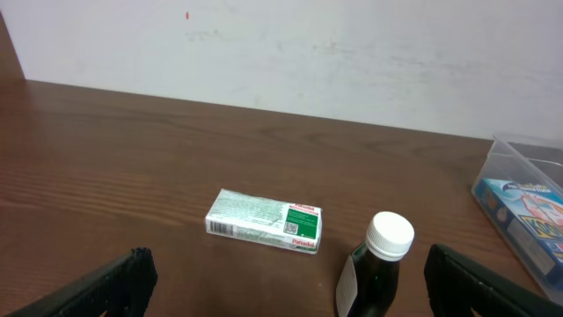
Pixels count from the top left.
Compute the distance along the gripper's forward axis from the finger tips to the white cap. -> 7.9 cm
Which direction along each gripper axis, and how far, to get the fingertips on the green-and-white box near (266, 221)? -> left 1.8 cm / down 12.1 cm / forward 17.3 cm
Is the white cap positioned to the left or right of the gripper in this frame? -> right
